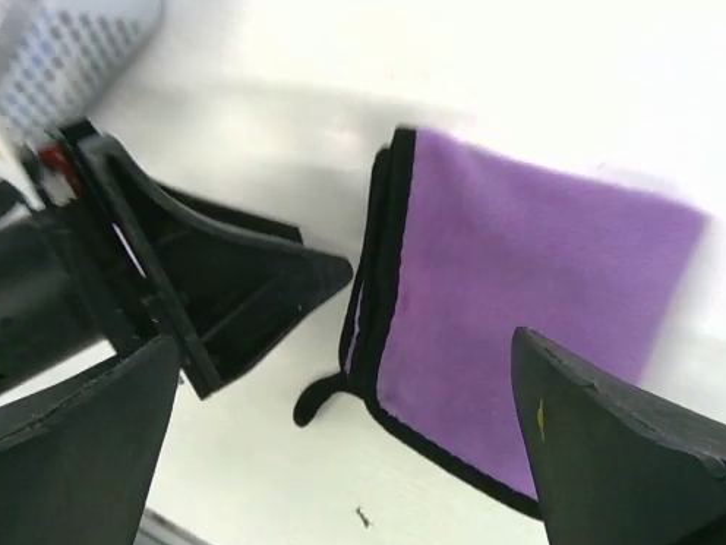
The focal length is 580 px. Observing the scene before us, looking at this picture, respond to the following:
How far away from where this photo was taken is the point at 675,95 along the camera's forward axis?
0.24 metres

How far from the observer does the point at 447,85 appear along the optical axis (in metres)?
0.28

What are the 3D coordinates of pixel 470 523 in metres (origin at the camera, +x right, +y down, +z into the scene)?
(0.055, 0.128, 0.294)

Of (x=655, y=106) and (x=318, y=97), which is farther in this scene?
(x=318, y=97)

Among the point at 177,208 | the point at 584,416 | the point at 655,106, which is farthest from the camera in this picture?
the point at 655,106

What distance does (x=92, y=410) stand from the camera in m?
0.10

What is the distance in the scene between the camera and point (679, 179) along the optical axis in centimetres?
23.9

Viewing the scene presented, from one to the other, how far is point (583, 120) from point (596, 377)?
17.8 centimetres

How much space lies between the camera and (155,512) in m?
0.40

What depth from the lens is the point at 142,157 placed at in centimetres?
37.5

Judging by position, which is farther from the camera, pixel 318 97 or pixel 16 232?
pixel 318 97

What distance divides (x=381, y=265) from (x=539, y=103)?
0.353 feet

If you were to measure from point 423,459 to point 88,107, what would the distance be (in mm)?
309

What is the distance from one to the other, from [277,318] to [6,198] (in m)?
0.11

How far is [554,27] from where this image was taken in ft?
0.84

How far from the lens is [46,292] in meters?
0.20

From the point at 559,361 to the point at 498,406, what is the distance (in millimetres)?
172

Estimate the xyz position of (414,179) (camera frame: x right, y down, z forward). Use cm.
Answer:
(2.5, -4.6, 28.4)

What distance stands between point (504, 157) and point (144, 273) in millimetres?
167

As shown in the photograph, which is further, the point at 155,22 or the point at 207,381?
the point at 155,22

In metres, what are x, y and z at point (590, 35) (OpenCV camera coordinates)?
(0.099, -0.103, 0.250)

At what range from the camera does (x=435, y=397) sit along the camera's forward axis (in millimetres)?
294

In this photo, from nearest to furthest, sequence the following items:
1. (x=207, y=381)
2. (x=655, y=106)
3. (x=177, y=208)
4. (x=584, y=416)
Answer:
(x=584, y=416), (x=177, y=208), (x=207, y=381), (x=655, y=106)
